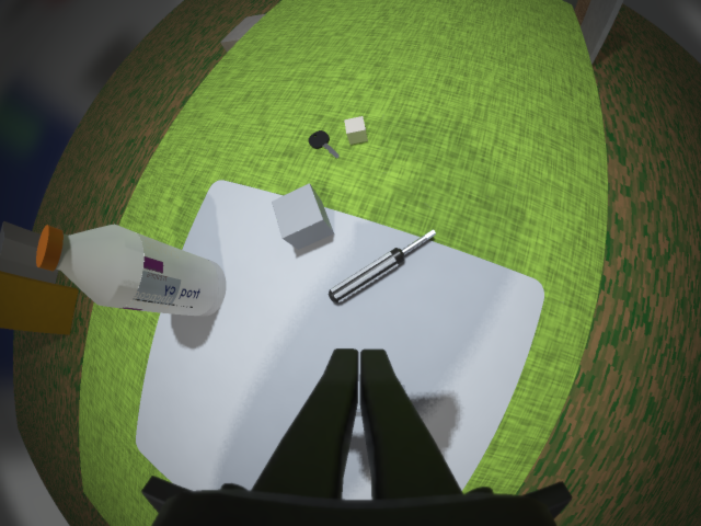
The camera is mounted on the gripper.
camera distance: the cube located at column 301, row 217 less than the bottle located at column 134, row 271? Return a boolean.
false

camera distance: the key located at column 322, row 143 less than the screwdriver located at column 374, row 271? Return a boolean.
false

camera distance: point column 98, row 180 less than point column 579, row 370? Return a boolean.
false

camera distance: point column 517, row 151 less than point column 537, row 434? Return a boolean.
false

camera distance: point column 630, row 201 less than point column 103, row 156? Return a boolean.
true

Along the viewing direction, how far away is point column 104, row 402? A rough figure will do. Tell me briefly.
Depth: 302 millimetres.

